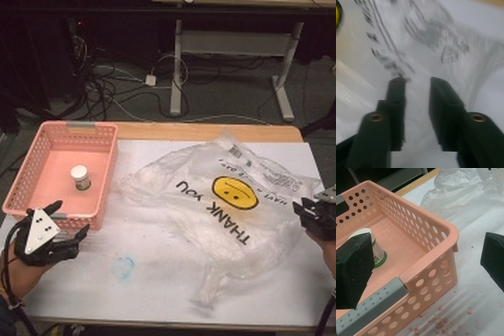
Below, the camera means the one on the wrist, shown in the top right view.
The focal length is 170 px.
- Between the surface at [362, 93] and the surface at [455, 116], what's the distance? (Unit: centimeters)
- 12.3 centimeters
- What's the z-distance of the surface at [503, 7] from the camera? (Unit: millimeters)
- 364 millimeters
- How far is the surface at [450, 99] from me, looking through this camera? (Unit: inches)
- 3.2 inches
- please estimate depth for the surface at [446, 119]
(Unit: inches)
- 3.0 inches
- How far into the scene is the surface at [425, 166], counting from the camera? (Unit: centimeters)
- 14.6 centimeters
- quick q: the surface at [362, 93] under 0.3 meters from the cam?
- yes
